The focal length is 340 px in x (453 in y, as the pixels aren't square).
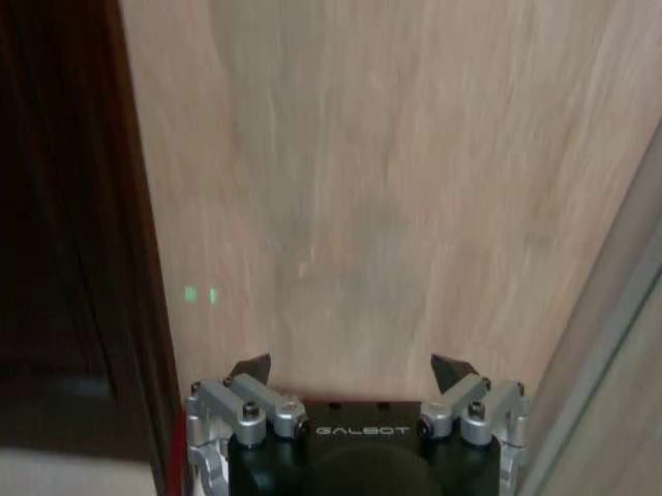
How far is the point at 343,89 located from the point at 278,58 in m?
0.073

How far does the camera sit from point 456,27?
0.339 metres

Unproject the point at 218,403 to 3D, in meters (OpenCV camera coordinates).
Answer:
(-0.047, 0.046, 0.136)

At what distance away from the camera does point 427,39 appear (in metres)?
0.344

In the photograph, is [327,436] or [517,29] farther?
[517,29]

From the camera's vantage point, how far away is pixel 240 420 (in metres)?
0.122

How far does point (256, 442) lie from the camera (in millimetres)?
122

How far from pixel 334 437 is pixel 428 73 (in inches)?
12.47

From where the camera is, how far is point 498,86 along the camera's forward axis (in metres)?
0.359

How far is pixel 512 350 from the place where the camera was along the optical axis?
48.8 cm

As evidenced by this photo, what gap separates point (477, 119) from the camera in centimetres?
37.3

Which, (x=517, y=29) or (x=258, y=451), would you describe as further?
(x=517, y=29)

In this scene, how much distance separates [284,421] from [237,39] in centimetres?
32.0

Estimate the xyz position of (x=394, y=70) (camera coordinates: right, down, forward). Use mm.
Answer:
(64, -143, 356)

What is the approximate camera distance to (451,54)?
348 millimetres

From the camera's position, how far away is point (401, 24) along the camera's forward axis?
339 millimetres

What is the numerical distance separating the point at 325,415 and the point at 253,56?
1.017ft

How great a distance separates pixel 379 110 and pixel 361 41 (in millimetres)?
56

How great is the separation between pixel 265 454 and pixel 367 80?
31.4 cm

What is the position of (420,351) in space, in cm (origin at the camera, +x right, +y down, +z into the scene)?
(12.7, 11.1, 49.8)
